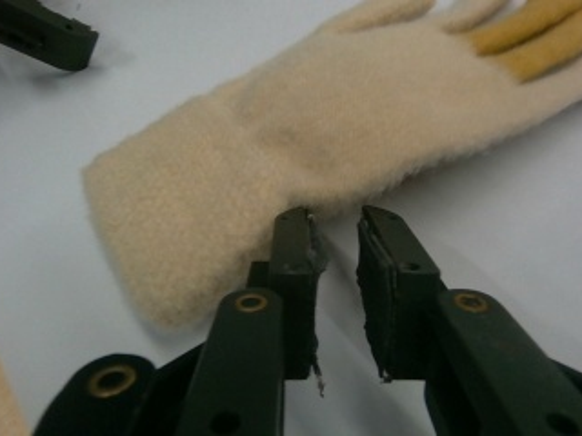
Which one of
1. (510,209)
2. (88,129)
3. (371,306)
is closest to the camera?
(371,306)

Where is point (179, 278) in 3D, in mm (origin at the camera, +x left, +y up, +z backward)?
(27, -15, -97)

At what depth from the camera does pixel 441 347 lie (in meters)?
0.067

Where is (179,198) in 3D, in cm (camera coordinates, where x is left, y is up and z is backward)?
(3.2, 0.5, -11.3)

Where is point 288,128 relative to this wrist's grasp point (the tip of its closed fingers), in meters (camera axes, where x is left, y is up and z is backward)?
(0.013, 0.032, 0.000)

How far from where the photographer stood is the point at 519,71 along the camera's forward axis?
0.128 m

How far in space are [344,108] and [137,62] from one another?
0.123 meters

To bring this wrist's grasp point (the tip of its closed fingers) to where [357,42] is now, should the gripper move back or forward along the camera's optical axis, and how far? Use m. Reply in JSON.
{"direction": "forward", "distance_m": 0.022}

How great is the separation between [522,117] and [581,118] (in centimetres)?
3.6

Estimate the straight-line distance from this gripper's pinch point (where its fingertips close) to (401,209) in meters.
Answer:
0.028

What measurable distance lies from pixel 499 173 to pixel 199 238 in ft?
0.330

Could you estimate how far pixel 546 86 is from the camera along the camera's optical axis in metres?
0.126

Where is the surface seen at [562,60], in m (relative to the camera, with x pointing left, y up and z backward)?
(-0.093, 0.054, -0.132)

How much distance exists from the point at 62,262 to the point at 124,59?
0.342 ft

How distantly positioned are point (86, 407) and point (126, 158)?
95mm

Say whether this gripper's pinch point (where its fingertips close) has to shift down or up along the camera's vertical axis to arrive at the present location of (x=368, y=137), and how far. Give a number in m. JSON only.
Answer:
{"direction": "up", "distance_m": 0.028}

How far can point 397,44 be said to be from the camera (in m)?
0.136

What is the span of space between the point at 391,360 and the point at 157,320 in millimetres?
57

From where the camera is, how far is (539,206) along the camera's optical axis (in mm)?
124

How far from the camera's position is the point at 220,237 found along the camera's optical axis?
10.0 centimetres

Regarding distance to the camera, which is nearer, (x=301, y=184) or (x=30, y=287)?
(x=301, y=184)

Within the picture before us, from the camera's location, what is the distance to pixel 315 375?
0.356ft

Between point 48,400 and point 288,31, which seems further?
point 288,31

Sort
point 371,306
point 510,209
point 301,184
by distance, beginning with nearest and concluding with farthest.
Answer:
point 371,306 < point 301,184 < point 510,209

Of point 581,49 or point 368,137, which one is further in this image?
point 581,49

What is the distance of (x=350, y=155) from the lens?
10.4 cm

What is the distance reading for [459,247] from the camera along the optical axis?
0.121m
